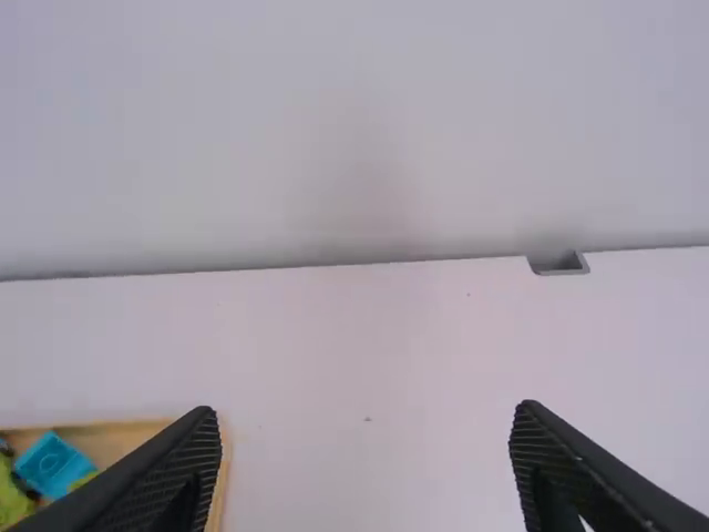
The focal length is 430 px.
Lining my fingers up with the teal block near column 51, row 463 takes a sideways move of 24 cm to the left.
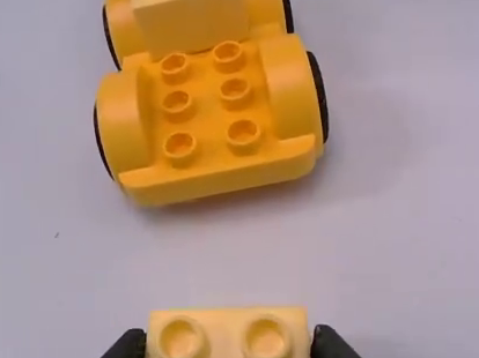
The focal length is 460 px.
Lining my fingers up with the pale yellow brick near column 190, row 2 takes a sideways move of 1 cm to the left.
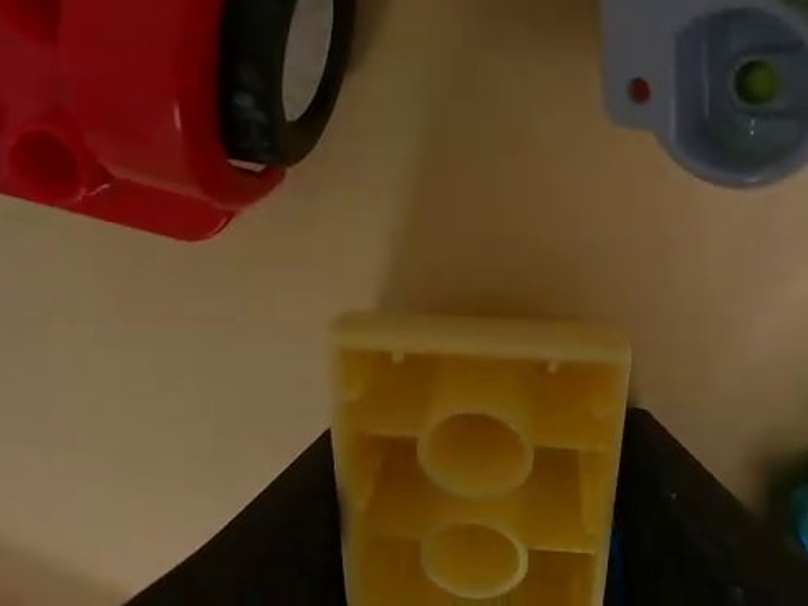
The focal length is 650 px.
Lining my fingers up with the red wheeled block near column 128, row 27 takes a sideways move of 3 cm to the left.
